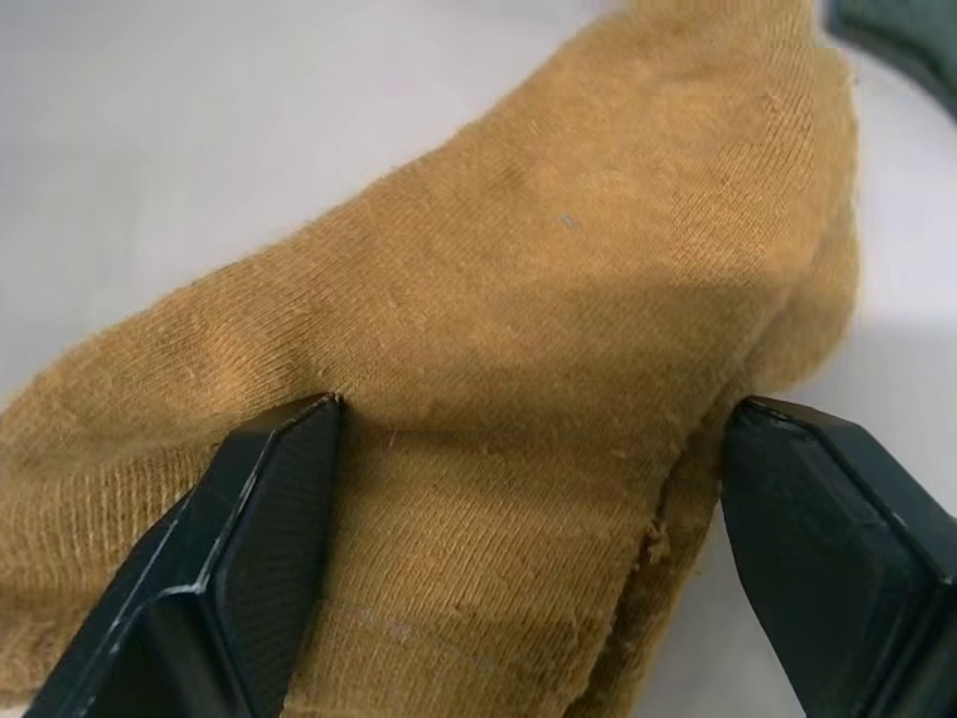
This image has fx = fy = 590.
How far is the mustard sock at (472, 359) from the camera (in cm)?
10.0
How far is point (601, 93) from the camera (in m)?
0.117
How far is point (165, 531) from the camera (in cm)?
6.3
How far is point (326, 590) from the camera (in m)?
0.084
